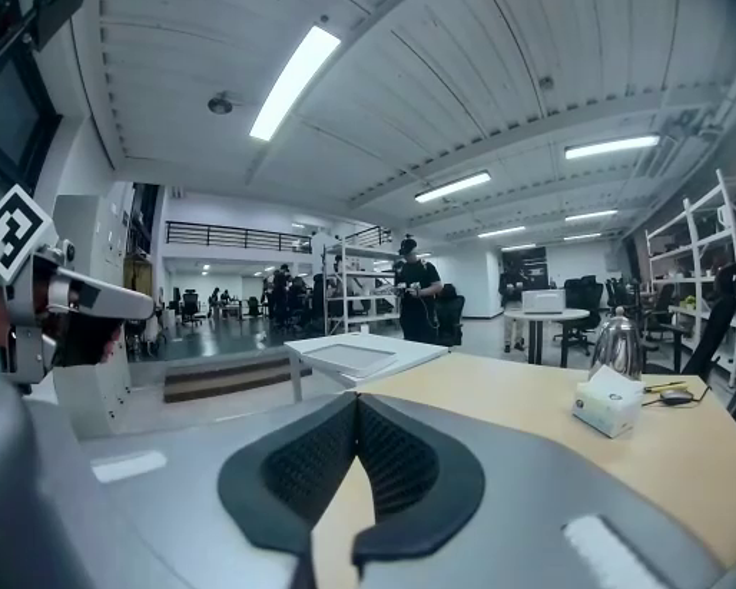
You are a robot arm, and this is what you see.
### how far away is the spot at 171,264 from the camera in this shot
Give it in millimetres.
5895 mm

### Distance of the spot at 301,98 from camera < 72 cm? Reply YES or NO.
NO

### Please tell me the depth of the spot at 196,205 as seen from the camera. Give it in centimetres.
580.4 cm

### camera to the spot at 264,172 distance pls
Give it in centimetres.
266.0 cm

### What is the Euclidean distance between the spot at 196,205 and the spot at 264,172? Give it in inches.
215.0 in

